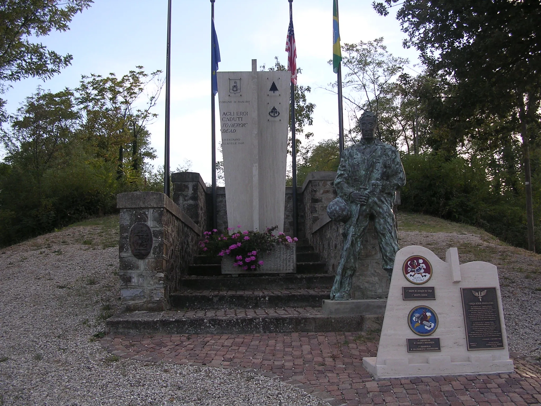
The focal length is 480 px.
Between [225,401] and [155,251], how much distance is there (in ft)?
8.31

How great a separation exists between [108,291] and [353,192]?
13.3 feet

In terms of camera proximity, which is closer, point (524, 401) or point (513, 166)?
point (524, 401)

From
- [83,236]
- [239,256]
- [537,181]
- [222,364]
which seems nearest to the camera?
[222,364]

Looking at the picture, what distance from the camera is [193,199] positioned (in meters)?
8.60

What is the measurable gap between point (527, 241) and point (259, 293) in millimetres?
13209

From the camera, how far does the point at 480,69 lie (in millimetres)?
7691

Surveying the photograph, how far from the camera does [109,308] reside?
19.7 feet

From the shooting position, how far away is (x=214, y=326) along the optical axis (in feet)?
17.0

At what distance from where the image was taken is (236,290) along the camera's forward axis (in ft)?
21.9

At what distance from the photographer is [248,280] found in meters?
6.84

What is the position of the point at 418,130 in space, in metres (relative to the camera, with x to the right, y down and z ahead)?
(8.69, -4.24, 28.20)

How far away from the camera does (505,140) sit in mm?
10516

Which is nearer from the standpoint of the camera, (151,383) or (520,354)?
(151,383)

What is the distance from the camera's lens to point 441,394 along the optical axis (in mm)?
3486

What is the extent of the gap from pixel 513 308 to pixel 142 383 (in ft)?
16.1

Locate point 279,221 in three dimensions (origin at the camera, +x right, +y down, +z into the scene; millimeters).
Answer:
(148, 307, 8008)

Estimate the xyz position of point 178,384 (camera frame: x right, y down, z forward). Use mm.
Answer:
(-720, 1426, 3768)

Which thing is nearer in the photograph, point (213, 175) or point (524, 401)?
point (524, 401)

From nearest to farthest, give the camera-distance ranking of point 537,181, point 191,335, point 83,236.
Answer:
point 191,335 < point 83,236 < point 537,181

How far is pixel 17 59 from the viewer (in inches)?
412

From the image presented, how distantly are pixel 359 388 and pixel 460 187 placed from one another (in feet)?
46.7

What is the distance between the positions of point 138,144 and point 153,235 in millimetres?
24875
